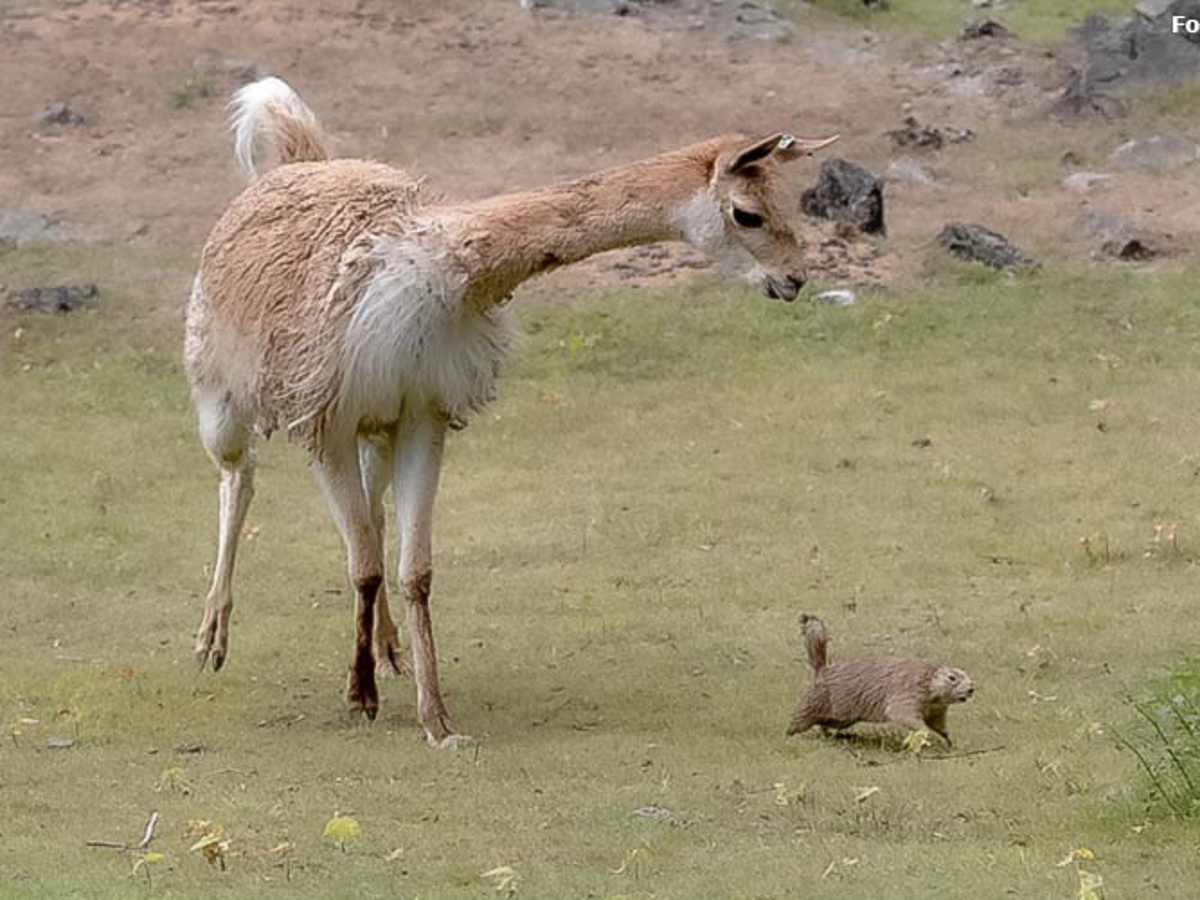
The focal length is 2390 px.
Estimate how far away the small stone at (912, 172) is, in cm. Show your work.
Edges: (882, 173), (935, 178)
True size ≈ 36.0 cm
Size in the image = √((935 - 882)² + (178 - 173)²) = 53 px
Depth = focal length · true size / size in the image = 2390 · 36.0 / 53 = 1623.4 cm
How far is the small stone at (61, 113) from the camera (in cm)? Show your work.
Edges: (41, 118), (86, 118)
True size ≈ 32.2 cm
Size in the image = 86 - 41 = 45 px
Depth = focal length · true size / size in the image = 2390 · 32.2 / 45 = 1710.2 cm
